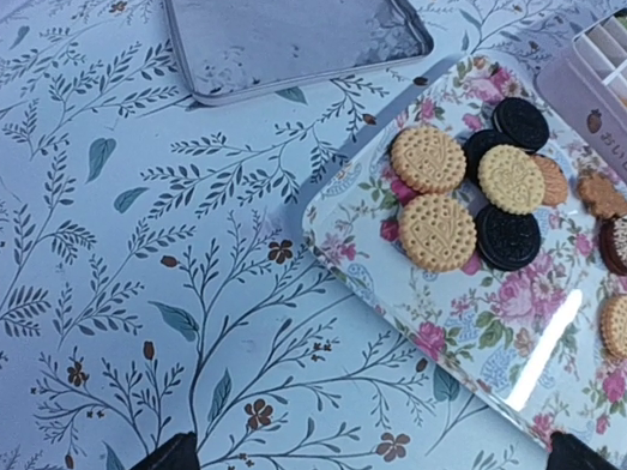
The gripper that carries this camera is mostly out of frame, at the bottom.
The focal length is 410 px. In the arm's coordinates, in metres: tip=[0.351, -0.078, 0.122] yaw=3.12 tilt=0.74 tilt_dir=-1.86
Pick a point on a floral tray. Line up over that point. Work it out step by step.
Floral tray: pixel (514, 335)
Going straight down, the gripper lands at: (320, 410)
Offset right in the picture ≈ 0.120 m
Offset up in the picture ≈ 0.041 m
Picture right, in the arm's axes = (cos(yaw), sin(yaw)) = (cos(3.12), sin(3.12)) = (-1.000, 0.022)
Picture up, in the arm's axes = (-sin(yaw), cos(yaw)) = (-0.022, -1.000)
Move = offset right * picture right + offset up * picture up = 0.120 * (-1.000, 0.022) + 0.041 * (-0.022, -1.000) = (-0.121, -0.038) m
New position = tip + move = (0.351, -0.078) + (-0.121, -0.038) = (0.230, -0.116) m
Distance to move = sqrt((-0.121)^2 + (-0.038)^2) = 0.127 m
Lined up before the move (within 0.02 m)? 0.127 >= 0.02, so no
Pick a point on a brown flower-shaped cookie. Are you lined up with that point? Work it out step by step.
Brown flower-shaped cookie: pixel (606, 203)
Going straight down, the gripper lands at: (320, 410)
Offset right in the picture ≈ 0.211 m
Offset up in the picture ≈ 0.137 m
Picture right, in the arm's axes = (cos(yaw), sin(yaw)) = (cos(3.12), sin(3.12)) = (-1.000, 0.022)
Picture up, in the arm's axes = (-sin(yaw), cos(yaw)) = (-0.022, -1.000)
Move = offset right * picture right + offset up * picture up = 0.211 * (-1.000, 0.022) + 0.137 * (-0.022, -1.000) = (-0.214, -0.132) m
New position = tip + move = (0.351, -0.078) + (-0.214, -0.132) = (0.137, -0.210) m
Distance to move = sqrt((-0.214)^2 + (-0.132)^2) = 0.251 m
Lined up (within 0.02 m)? 0.251 >= 0.02, so no
